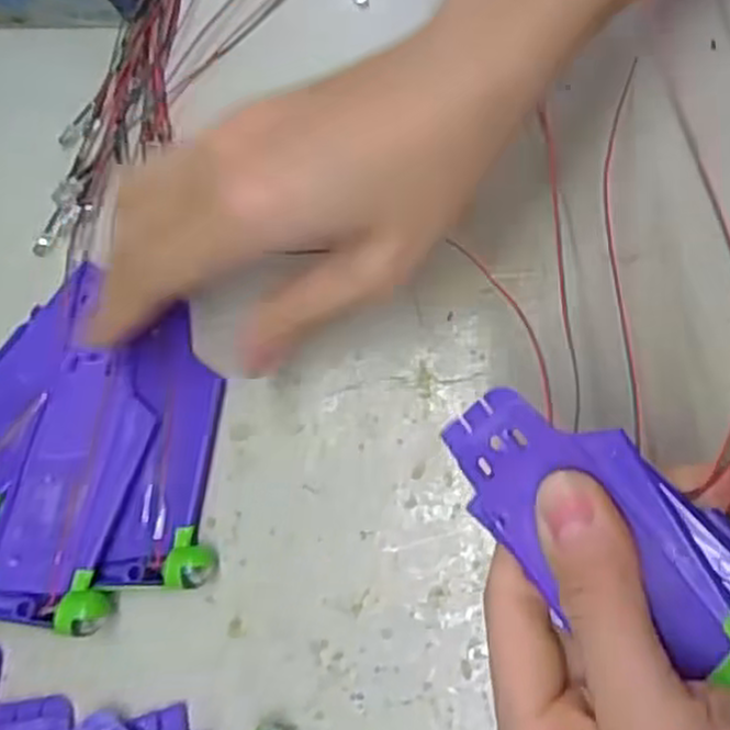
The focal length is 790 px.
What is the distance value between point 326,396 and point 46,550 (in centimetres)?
9.3

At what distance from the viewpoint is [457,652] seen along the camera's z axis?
27.5 cm

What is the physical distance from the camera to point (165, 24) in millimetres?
321

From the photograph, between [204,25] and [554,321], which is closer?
[554,321]

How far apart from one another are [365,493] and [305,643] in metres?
0.046

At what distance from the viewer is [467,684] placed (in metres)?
0.273

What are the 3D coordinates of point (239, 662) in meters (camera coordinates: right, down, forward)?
(-0.033, 0.086, 0.288)

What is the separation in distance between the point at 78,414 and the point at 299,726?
121mm

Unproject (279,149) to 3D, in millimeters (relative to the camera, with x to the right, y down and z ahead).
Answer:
(-23, -62, 221)

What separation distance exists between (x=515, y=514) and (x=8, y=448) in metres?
0.181

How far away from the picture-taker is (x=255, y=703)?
0.939ft

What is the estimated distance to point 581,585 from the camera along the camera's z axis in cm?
18.2

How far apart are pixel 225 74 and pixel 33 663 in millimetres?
206

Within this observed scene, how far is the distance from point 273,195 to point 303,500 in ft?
0.374

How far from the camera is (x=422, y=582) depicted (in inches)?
11.05

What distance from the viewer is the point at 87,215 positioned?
1.033 feet

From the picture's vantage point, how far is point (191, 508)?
293 millimetres

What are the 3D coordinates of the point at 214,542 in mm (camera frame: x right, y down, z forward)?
(-43, 51, 292)

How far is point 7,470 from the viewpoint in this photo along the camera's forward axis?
303mm
